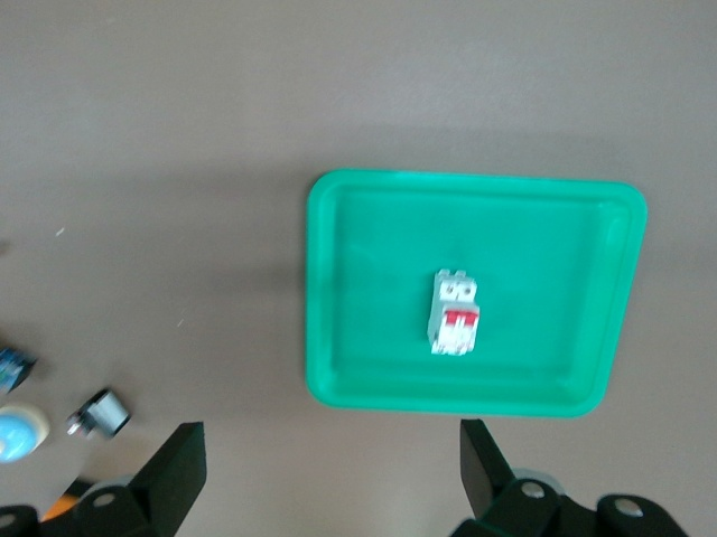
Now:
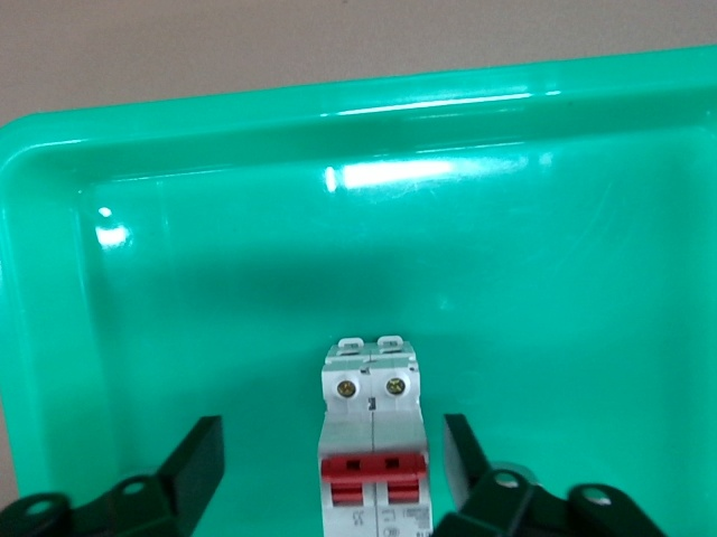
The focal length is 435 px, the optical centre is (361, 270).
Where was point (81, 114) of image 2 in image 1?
[365, 173]
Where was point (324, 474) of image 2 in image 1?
[445, 314]
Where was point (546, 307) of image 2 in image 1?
[526, 267]
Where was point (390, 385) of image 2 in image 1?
[465, 290]
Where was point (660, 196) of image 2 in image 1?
[581, 228]
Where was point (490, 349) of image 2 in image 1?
[500, 281]
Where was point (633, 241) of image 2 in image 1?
[567, 245]
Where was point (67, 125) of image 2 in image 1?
[358, 176]
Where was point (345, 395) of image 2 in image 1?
[449, 291]
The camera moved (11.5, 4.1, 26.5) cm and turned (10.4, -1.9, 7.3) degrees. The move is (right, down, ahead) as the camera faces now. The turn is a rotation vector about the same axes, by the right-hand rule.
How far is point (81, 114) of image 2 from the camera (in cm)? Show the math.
Match in image 1: (365, 173)
Lens distortion: small
Corrected for the turn = (365, 173) rotated by (-10.4, 1.9, -7.3) degrees = (372, 253)
Disparity in x = 372 - 81 = 291 px
Pixels from centre = 372 - 361 = 11 px
Depth = (focal length * move right - pixels from centre * move ahead) / disparity = (435 * 11.5 - 11 * 26.5) / 291 = (5002.5 - 291.5) / 291 = 4711 / 291 = 16.2 cm
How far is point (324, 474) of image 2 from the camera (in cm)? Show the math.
Match in image 1: (445, 314)
Lens distortion: small
Corrected for the turn = (445, 314) rotated by (-10.4, 1.9, -7.3) degrees = (473, 384)
Disparity in x = 473 - 324 = 149 px
Pixels from centre = 473 - 361 = 112 px
Depth = (focal length * move right - pixels from centre * move ahead) / disparity = (435 * 11.5 - 112 * 26.5) / 149 = (5002.5 - 2968) / 149 = 2034.5 / 149 = 13.7 cm
